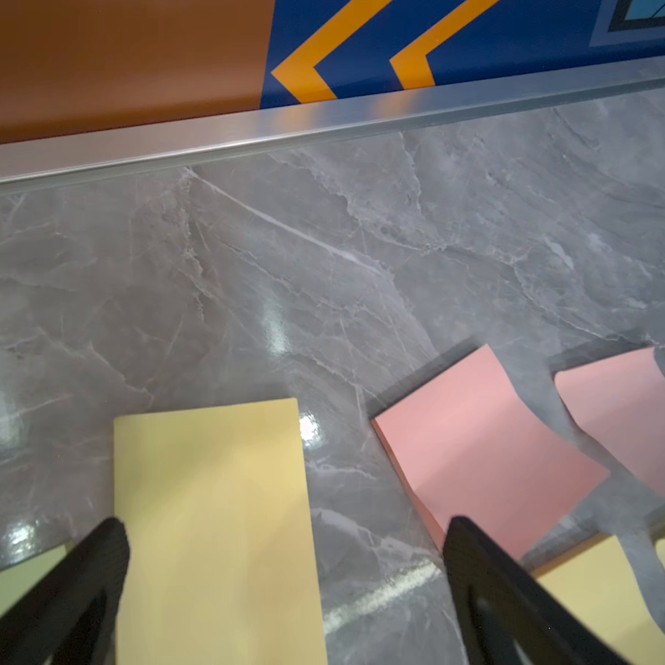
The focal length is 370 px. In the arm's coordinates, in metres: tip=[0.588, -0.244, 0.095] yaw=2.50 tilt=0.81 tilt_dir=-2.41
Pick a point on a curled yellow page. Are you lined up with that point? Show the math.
Curled yellow page: at (220, 587)
Going straight down, the gripper lands at: (258, 507)
Error right in the picture: about -0.014 m
Error up in the picture: about -0.025 m
Picture right, in the arm's axes = (cos(yaw), sin(yaw)) = (cos(2.50), sin(2.50)) = (-0.801, 0.598)
Picture up, in the arm's axes = (-sin(yaw), cos(yaw)) = (-0.598, -0.801)
Move = error right * picture right + error up * picture up = -0.014 * (-0.801, 0.598) + (-0.025) * (-0.598, -0.801) = (0.026, 0.012) m
Target = tip + move = (0.588, -0.244) + (0.026, 0.012) = (0.614, -0.232) m
Length of the move = sqrt(0.026^2 + 0.012^2) = 0.029 m
Lined up (within 0.02 m)? 0.029 >= 0.02, so no
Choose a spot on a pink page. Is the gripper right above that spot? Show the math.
Pink page: at (483, 463)
Going straight down, the gripper lands at: (258, 507)
Error right in the picture: about 0.109 m
Error up in the picture: about 0.015 m
Picture right, in the arm's axes = (cos(yaw), sin(yaw)) = (cos(2.50), sin(2.50)) = (-0.801, 0.598)
Picture up, in the arm's axes = (-sin(yaw), cos(yaw)) = (-0.598, -0.801)
Move = error right * picture right + error up * picture up = 0.109 * (-0.801, 0.598) + 0.015 * (-0.598, -0.801) = (-0.096, 0.053) m
Target = tip + move = (0.588, -0.244) + (-0.096, 0.053) = (0.492, -0.191) m
Length of the move = sqrt((-0.096)^2 + 0.053^2) = 0.110 m
Lined up (within 0.02 m)? 0.110 >= 0.02, so no
